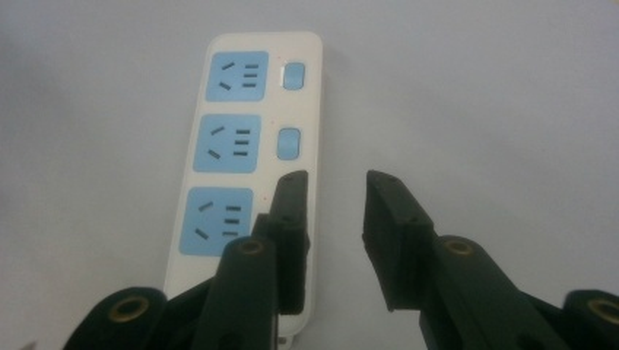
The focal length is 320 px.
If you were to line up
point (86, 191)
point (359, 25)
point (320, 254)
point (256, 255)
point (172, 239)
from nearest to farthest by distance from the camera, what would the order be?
point (256, 255) → point (172, 239) → point (320, 254) → point (86, 191) → point (359, 25)

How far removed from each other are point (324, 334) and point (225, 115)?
12.8 centimetres

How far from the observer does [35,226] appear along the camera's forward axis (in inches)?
7.74

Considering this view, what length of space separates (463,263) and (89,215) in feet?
0.700

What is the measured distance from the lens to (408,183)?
185 millimetres

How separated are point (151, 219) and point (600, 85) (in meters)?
0.288

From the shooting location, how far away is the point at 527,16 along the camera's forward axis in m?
0.214

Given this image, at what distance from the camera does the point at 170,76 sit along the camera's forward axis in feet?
0.734

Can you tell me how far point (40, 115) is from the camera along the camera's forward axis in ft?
0.730

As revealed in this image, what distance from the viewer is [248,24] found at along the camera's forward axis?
233 mm

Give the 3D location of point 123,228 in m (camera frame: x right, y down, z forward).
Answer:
(-0.113, 0.033, 0.192)

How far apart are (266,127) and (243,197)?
0.040 metres

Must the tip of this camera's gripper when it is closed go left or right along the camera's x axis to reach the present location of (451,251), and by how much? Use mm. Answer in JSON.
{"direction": "right", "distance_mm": 22}

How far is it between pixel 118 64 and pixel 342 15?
6.57 inches

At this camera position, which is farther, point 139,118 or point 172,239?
point 139,118

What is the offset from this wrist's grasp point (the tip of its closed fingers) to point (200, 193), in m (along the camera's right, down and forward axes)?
(-0.064, 0.003, 0.050)

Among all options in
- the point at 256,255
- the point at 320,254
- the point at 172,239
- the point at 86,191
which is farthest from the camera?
the point at 86,191

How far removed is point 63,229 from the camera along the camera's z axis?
0.639 feet

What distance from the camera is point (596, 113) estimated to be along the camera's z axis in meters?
0.190

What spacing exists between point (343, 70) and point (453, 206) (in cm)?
11.1

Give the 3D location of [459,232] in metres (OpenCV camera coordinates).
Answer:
(0.083, 0.032, 0.174)

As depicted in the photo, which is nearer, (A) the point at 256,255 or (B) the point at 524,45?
(A) the point at 256,255

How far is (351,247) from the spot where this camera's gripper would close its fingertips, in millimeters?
74

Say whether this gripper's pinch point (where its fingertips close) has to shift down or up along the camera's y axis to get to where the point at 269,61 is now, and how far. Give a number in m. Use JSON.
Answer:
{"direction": "up", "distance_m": 0.072}

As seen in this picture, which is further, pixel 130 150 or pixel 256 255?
pixel 130 150

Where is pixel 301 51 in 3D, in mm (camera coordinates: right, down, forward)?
(-4, -72, 186)

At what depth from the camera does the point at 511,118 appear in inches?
7.58
